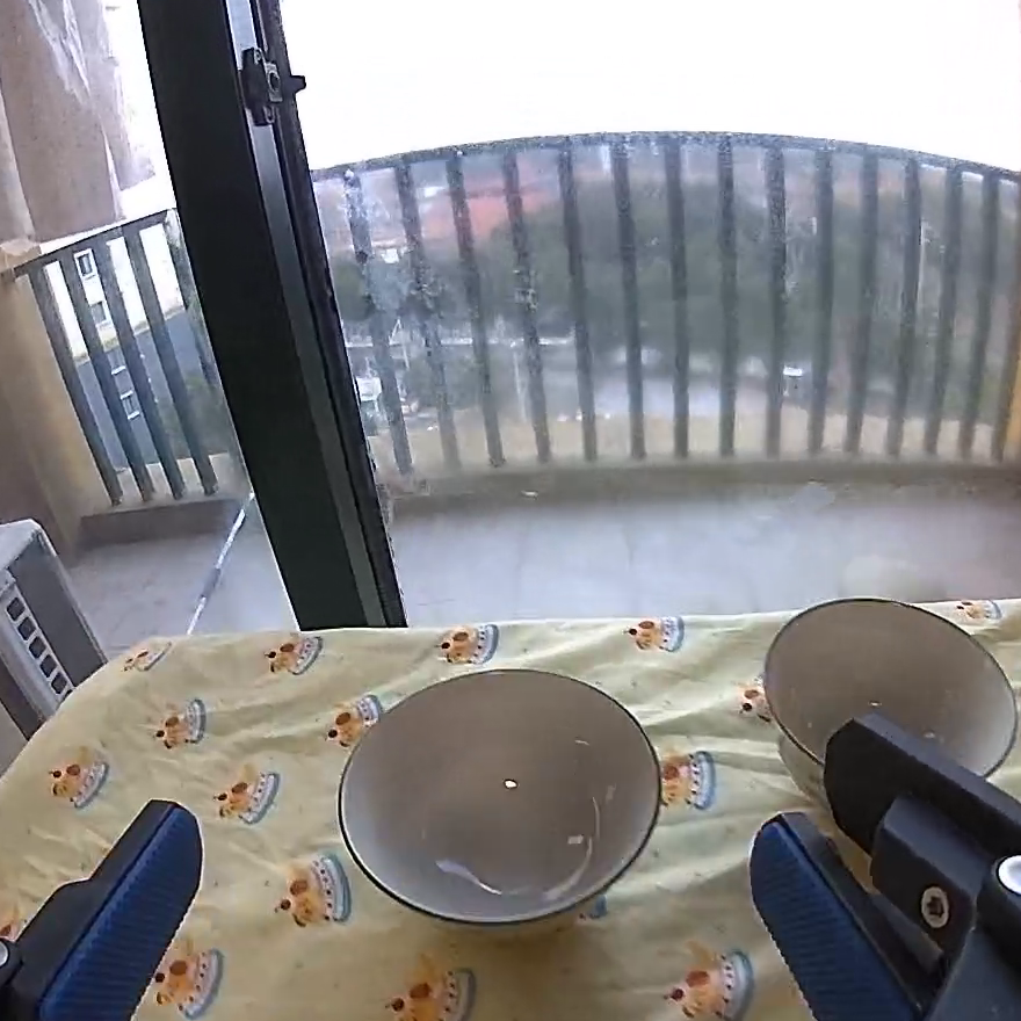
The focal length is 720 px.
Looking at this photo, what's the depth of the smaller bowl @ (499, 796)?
30.7 cm
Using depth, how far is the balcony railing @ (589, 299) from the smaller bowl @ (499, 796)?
37.8 cm
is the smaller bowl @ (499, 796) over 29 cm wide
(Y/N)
N
